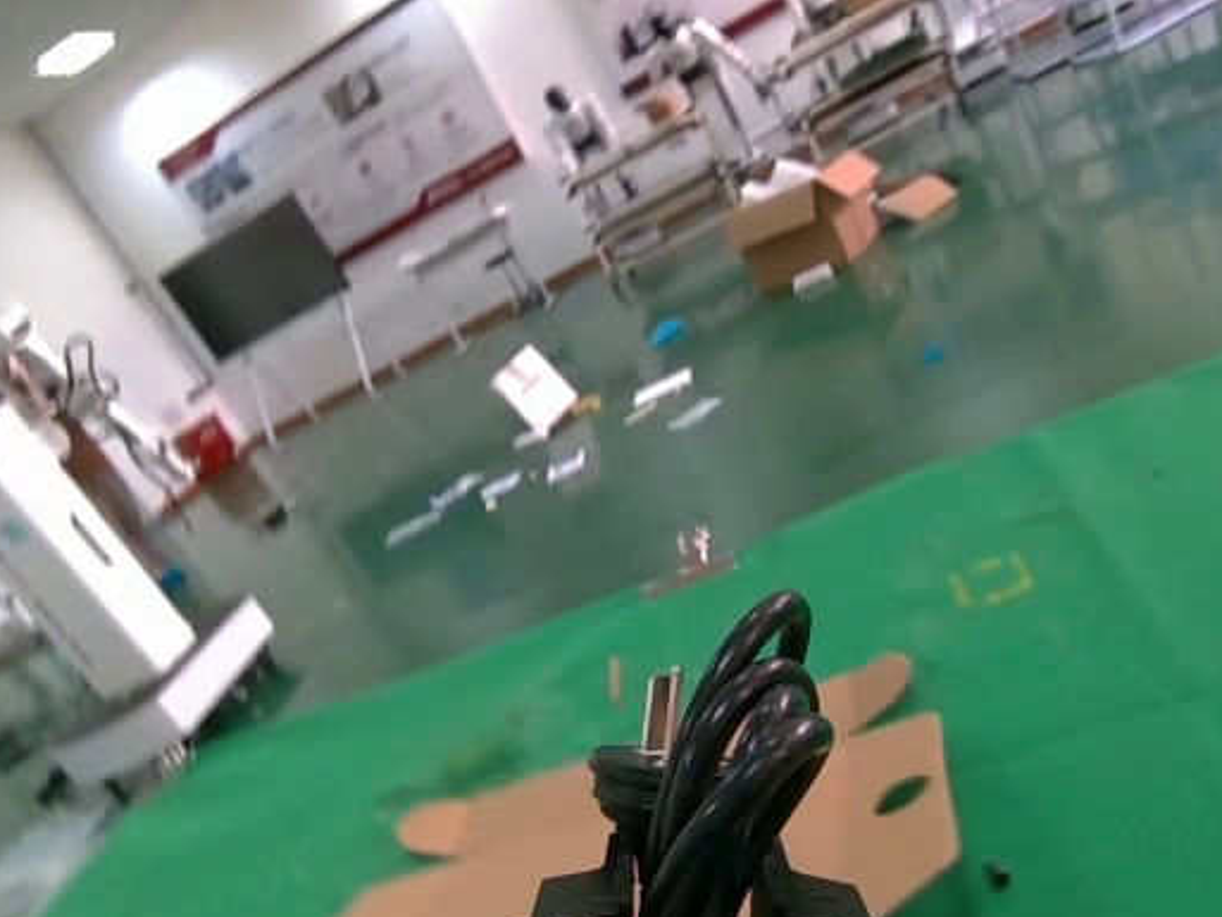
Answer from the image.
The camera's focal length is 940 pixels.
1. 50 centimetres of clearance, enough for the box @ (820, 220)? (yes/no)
yes
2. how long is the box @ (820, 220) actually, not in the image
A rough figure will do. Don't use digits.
sixty-three centimetres
